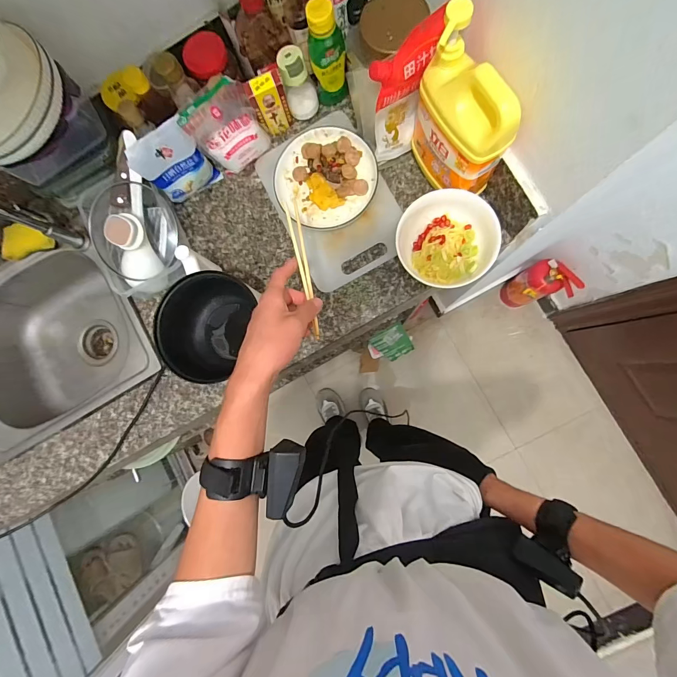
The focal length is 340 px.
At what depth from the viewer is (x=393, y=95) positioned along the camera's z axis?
0.487m

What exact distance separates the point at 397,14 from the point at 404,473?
0.640 metres

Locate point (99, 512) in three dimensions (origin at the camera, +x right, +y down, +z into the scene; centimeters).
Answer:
(-74.5, 54.2, 105.7)

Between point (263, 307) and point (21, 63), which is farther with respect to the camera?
point (21, 63)

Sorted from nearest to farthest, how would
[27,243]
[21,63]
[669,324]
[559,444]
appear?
[21,63], [27,243], [669,324], [559,444]

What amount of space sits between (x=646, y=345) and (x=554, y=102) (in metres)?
1.057

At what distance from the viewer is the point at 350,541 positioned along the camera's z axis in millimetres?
412

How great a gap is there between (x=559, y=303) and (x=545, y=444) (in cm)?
59.0

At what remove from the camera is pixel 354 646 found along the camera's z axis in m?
0.243

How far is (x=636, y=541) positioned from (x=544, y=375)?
117.1 cm

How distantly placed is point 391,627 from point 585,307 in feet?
4.168

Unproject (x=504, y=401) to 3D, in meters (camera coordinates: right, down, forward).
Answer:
(0.688, 0.262, 1.406)

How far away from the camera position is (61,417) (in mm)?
688

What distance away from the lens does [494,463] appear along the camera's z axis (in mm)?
1434

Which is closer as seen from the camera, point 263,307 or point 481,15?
point 263,307

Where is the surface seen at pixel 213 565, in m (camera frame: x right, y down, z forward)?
(-0.113, 0.205, 0.307)

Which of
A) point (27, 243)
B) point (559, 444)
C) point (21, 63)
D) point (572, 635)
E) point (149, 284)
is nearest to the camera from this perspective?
point (572, 635)

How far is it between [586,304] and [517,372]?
37.1 centimetres

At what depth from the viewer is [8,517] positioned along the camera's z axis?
678 mm

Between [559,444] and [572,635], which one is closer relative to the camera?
[572,635]

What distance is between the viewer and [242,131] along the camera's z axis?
58.7 centimetres

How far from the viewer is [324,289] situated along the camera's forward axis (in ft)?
2.051

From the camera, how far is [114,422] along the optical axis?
0.662m
